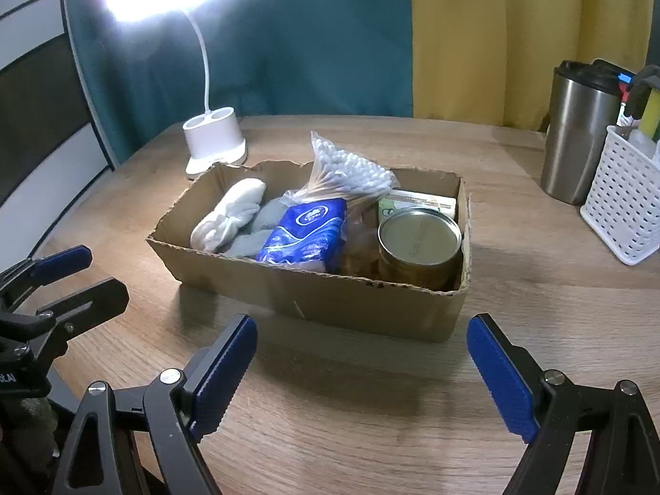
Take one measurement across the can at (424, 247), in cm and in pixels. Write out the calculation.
Real size: about 5.2 cm
Opposite edges: (378, 239), (459, 254)
Size in the image = sqrt((459 - 378)^2 + (254 - 239)^2) = 82 px
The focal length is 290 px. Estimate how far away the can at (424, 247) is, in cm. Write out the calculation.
Depth = focal length * real size / size in the image = 290 * 5.2 / 82 = 18.4 cm
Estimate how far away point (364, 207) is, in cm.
23.2
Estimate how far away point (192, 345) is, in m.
0.205
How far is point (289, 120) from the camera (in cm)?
52.3
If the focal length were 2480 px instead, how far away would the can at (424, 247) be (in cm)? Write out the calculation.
Depth = focal length * real size / size in the image = 2480 * 5.2 / 82 = 157.3 cm
